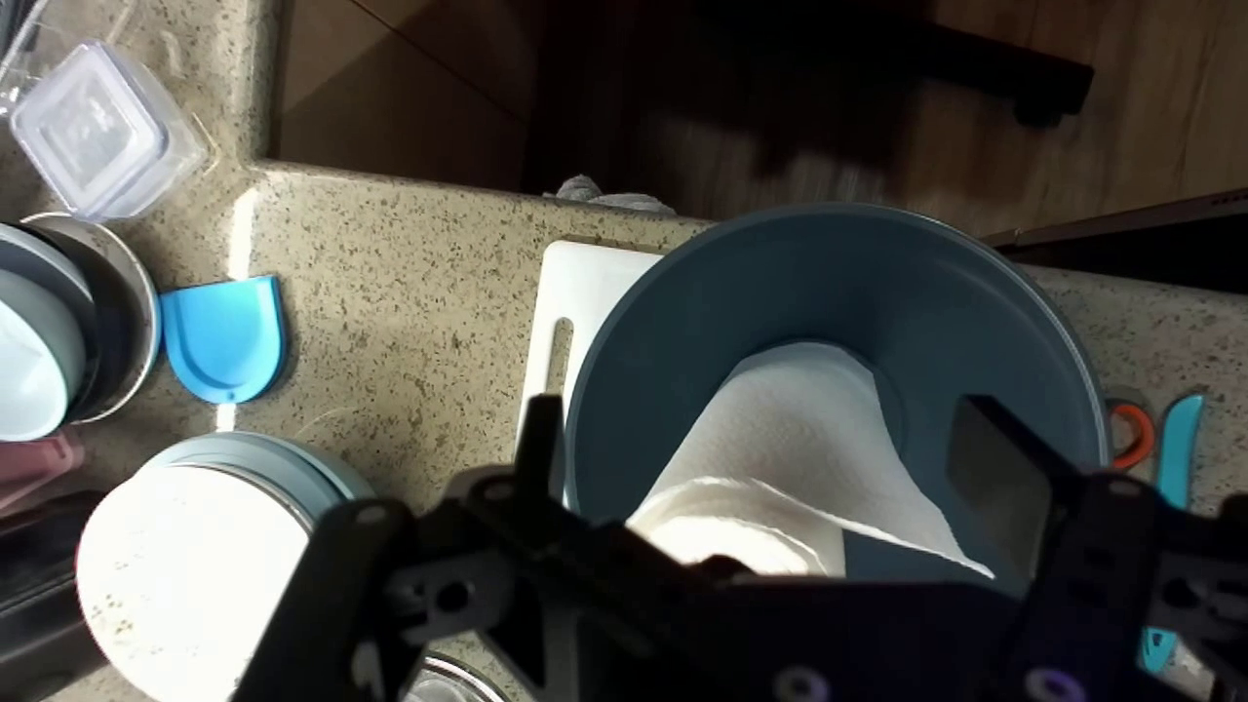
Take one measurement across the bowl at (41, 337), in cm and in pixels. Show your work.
Actual size ≈ 11.5 cm
Edge pixels: (42, 289), (42, 436)
Size in pixels = 436 − 289 = 147 px
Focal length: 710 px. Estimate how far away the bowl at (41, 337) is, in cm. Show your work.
Distance = focal length × actual size ÷ size in pixels = 710 × 11.5 ÷ 147 = 55.5 cm
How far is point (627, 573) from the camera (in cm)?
8.9
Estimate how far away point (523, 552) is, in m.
0.100
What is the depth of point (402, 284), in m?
0.578
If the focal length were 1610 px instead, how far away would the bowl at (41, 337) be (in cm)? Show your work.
Distance = focal length × actual size ÷ size in pixels = 1610 × 11.5 ÷ 147 = 126.0 cm
